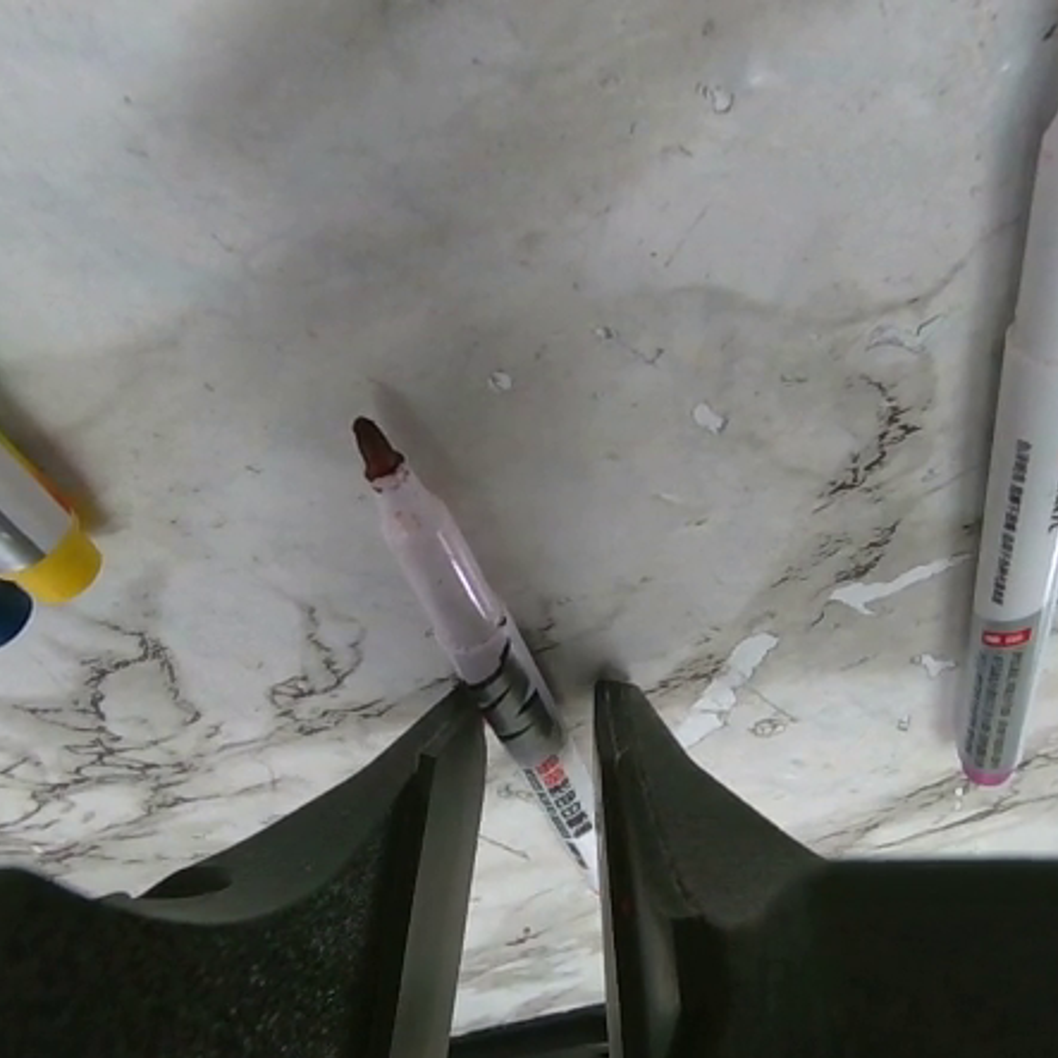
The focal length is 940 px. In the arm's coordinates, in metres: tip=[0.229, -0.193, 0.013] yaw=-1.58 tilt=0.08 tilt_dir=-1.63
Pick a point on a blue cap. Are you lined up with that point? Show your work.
Blue cap: at (3, 610)
Going straight down, the gripper lands at: (536, 702)
Gap right in the picture ≈ -0.062 m
Gap up in the picture ≈ 0.039 m
Picture right, in the arm's axes = (cos(yaw), sin(yaw)) = (cos(-1.58), sin(-1.58)) = (-0.009, -1.000)
Picture up, in the arm's axes = (-sin(yaw), cos(yaw)) = (1.000, -0.009)
Move = gap right × picture right + gap up × picture up = -0.062 × (-0.009, -1.000) + 0.039 × (1.000, -0.009) = (0.040, 0.062) m
Goal = tip + move = (0.229, -0.193) + (0.040, 0.062) = (0.269, -0.131) m
Length of the move = √(0.040² + 0.062²) = 0.074 m
Lined up (within 0.02 m)? 0.074 ≥ 0.02, so no
